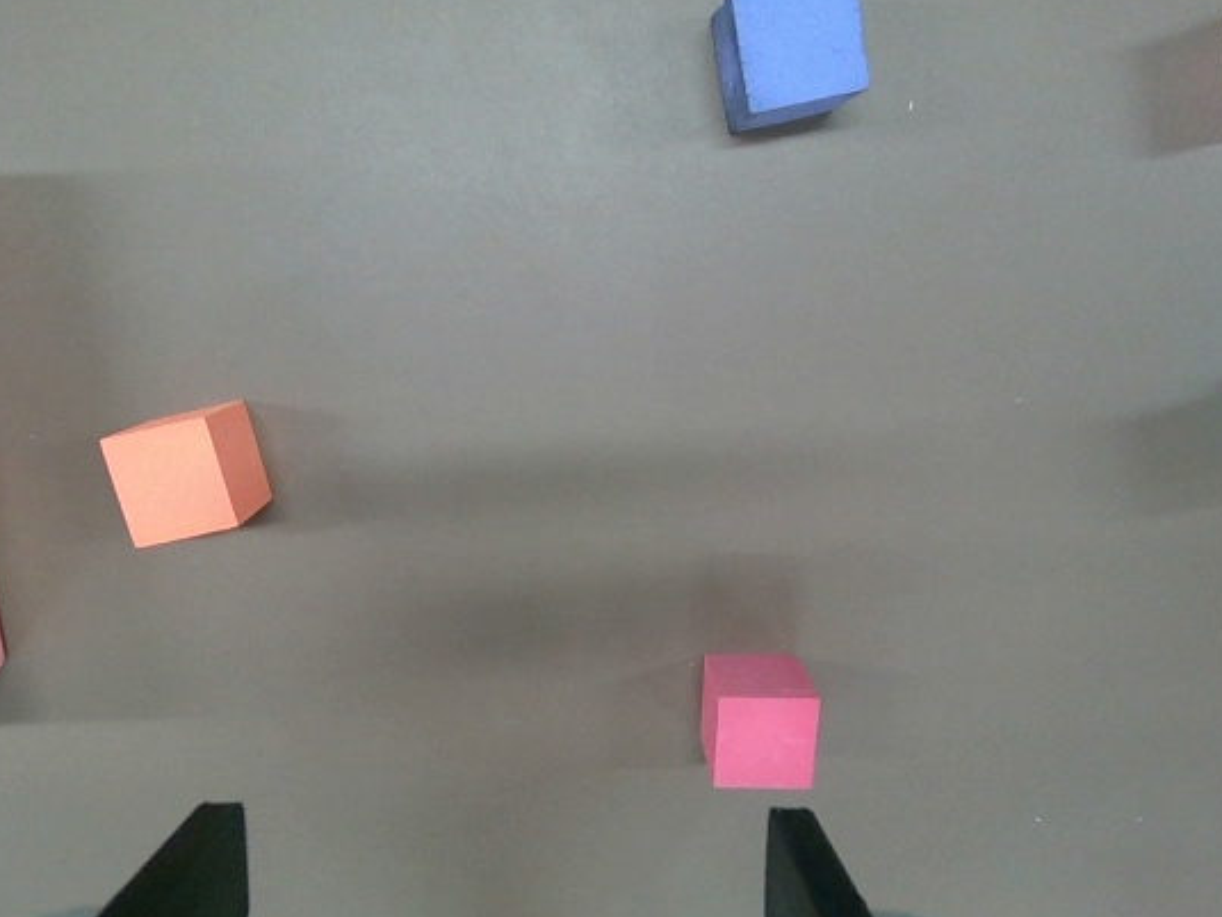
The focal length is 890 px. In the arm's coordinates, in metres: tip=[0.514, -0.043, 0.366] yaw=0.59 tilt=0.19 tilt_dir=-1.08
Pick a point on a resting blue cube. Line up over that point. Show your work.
Resting blue cube: at (789, 28)
Where the gripper would land: (558, 427)
Error right in the picture ≈ 0.116 m
Error up in the picture ≈ 0.202 m
Picture right, in the arm's axes = (cos(yaw), sin(yaw)) = (cos(0.59), sin(0.59)) = (0.831, 0.556)
Picture up, in the arm's axes = (-sin(yaw), cos(yaw)) = (-0.556, 0.831)
Move = error right × picture right + error up × picture up = 0.116 × (0.831, 0.556) + 0.202 × (-0.556, 0.831) = (-0.016, 0.232) m
Goal = tip + move = (0.514, -0.043) + (-0.016, 0.232) = (0.498, 0.189) m
Length of the move = √((-0.016)² + 0.232²) = 0.233 m
Already lined up (within 0.02 m)? 0.233 ≥ 0.02, so no
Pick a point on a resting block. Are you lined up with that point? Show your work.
Resting block: at (758, 699)
Where the gripper would land: (558, 427)
Error right in the picture ≈ 0.111 m
Error up in the picture ≈ -0.147 m
Picture right, in the arm's axes = (cos(yaw), sin(yaw)) = (cos(0.59), sin(0.59)) = (0.831, 0.556)
Picture up, in the arm's axes = (-sin(yaw), cos(yaw)) = (-0.556, 0.831)
Move = error right × picture right + error up × picture up = 0.111 × (0.831, 0.556) + (-0.147) × (-0.556, 0.831) = (0.174, -0.060) m
Goal = tip + move = (0.514, -0.043) + (0.174, -0.060) = (0.688, -0.103) m
Length of the move = √(0.174² + (-0.060)²) = 0.184 m
Lined up (within 0.02 m)? 0.184 ≥ 0.02, so no
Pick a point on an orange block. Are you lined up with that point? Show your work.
Orange block: at (185, 471)
Where the gripper would land: (558, 427)
Error right in the picture ≈ -0.198 m
Error up in the picture ≈ -0.007 m
Picture right, in the arm's axes = (cos(yaw), sin(yaw)) = (cos(0.59), sin(0.59)) = (0.831, 0.556)
Picture up, in the arm's axes = (-sin(yaw), cos(yaw)) = (-0.556, 0.831)
Move = error right × picture right + error up × picture up = -0.198 × (0.831, 0.556) + (-0.007) × (-0.556, 0.831) = (-0.161, -0.116) m
Goal = tip + move = (0.514, -0.043) + (-0.161, -0.116) = (0.353, -0.159) m
Length of the move = √((-0.161)² + (-0.116)²) = 0.198 m
Lined up (within 0.02 m)? 0.198 ≥ 0.02, so no
